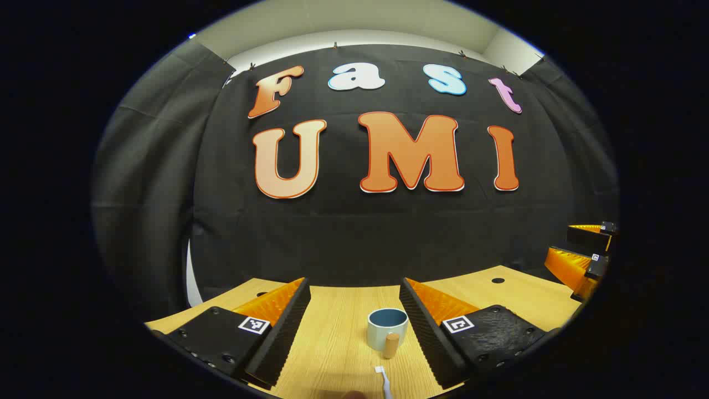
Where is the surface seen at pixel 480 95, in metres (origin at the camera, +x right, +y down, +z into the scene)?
(0.638, -0.626, 0.553)

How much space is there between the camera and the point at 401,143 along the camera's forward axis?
0.624 meters

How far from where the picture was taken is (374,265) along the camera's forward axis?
668 millimetres

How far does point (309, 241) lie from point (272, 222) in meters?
0.181

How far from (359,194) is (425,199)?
257 millimetres

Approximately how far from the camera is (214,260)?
62.3 cm

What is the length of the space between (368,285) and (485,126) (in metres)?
0.945

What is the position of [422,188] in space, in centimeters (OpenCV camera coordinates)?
(26.2, -6.9, 64.7)

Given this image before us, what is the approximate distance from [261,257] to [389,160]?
0.709 m

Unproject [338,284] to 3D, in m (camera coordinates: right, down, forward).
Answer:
(-0.068, 0.377, 0.666)

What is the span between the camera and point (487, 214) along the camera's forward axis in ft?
1.906

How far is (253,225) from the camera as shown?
67.7 centimetres

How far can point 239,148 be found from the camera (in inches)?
26.16

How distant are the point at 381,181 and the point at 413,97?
465 mm

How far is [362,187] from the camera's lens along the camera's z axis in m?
0.636

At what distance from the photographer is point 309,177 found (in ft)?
2.160

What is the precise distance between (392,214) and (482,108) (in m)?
0.736

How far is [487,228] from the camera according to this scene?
1.915 feet
